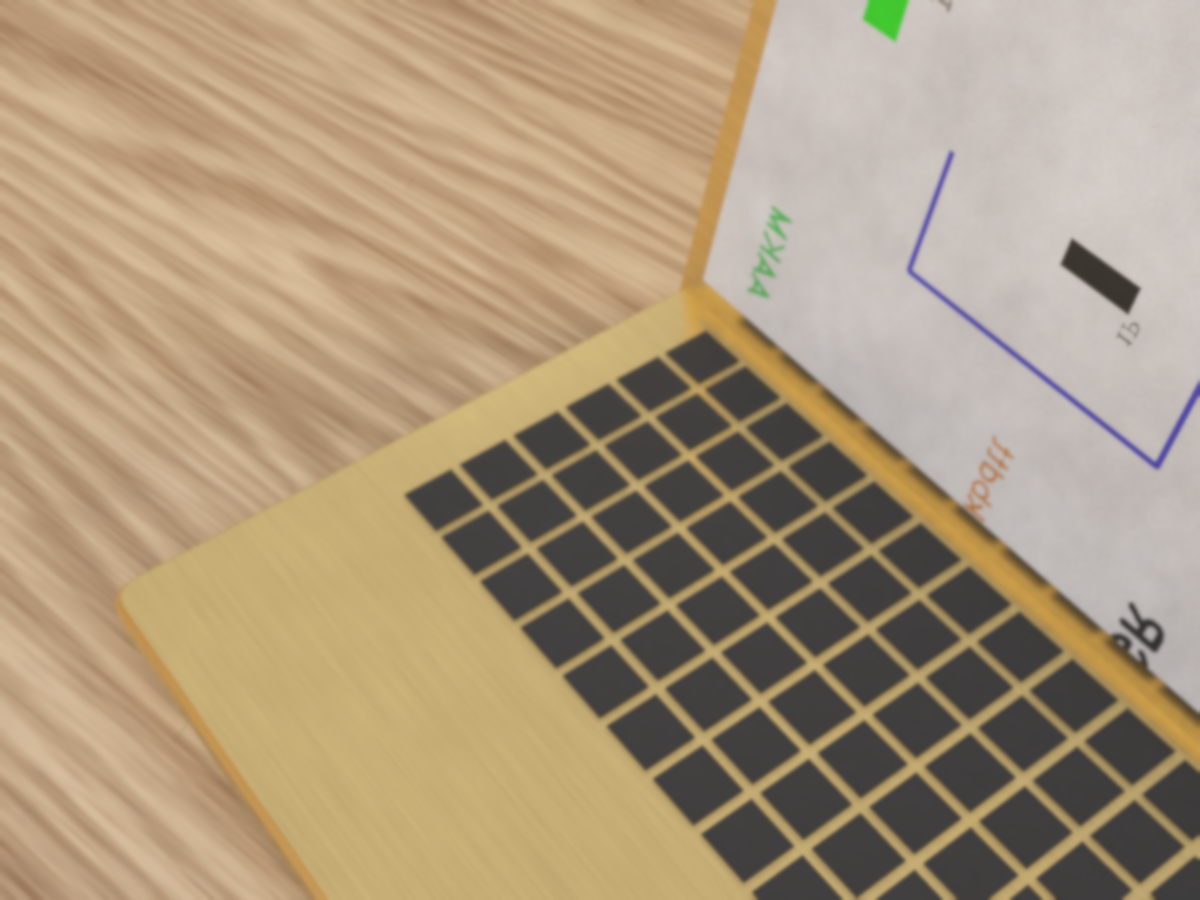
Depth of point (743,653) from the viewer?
0.445 meters
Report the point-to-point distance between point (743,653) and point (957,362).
0.097 meters
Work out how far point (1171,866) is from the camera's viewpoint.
0.407 meters
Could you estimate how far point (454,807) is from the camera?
0.415 meters
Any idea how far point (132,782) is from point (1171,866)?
0.259 meters
